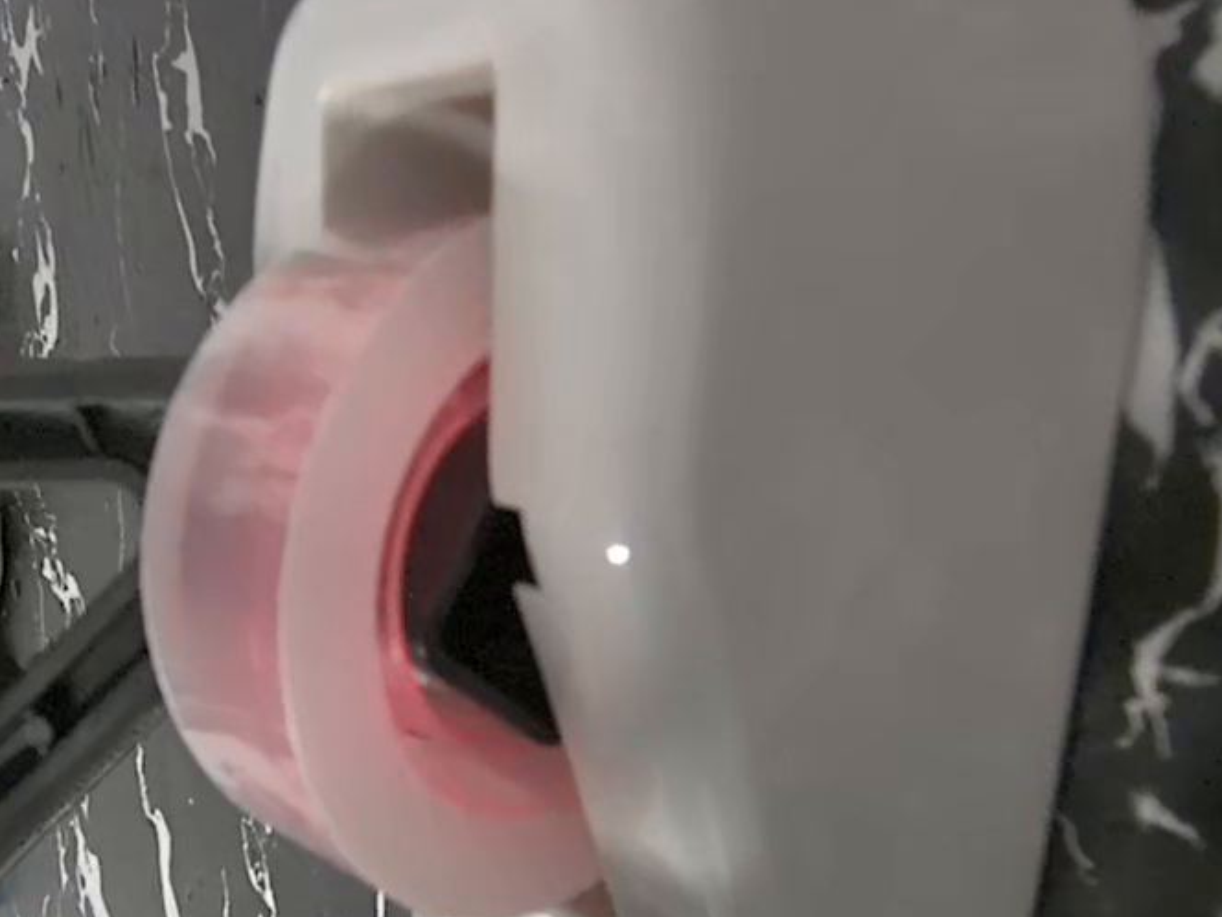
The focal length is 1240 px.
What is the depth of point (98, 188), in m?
0.263
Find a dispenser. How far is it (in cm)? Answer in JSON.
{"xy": [821, 439], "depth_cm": 8.2}
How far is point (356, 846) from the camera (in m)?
0.085
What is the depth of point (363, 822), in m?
0.084
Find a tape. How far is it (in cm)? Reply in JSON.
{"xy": [346, 628], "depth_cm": 8.1}
